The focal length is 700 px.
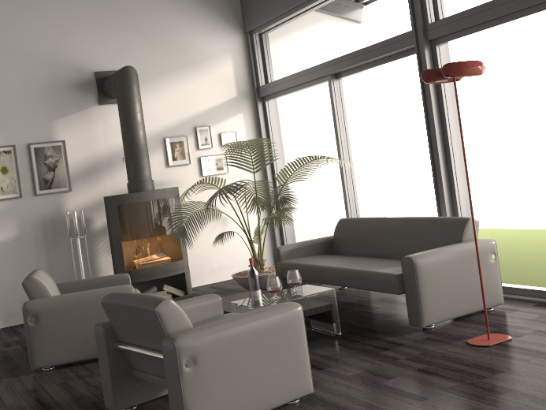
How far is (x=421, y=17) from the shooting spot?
606cm

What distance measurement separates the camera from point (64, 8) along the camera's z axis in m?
7.81

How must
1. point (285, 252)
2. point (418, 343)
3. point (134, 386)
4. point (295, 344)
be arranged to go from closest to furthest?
point (295, 344) → point (134, 386) → point (418, 343) → point (285, 252)

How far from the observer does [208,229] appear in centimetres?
861

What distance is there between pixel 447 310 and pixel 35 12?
18.0 ft

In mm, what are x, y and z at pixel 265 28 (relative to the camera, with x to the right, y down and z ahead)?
(-97, -2172, 8524)

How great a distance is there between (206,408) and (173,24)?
5.99m

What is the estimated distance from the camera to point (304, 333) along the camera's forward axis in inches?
152

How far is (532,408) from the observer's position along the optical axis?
11.0 feet

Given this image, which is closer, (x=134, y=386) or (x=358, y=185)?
(x=134, y=386)

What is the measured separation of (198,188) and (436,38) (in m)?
3.10

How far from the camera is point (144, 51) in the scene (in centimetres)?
826

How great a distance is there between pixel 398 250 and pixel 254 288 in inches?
54.0

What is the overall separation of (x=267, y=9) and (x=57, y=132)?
286cm

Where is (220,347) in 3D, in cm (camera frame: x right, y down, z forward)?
(-26, 71, 352)

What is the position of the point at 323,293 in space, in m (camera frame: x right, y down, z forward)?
(0.38, 0.67, 5.32)

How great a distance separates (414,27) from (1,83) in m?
4.41

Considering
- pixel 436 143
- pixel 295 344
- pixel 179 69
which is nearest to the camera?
pixel 295 344

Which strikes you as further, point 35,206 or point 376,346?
point 35,206

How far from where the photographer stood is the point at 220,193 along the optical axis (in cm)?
704

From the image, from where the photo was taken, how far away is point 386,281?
16.9 ft

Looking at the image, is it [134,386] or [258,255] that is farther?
[258,255]

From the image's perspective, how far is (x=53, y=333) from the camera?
529 cm
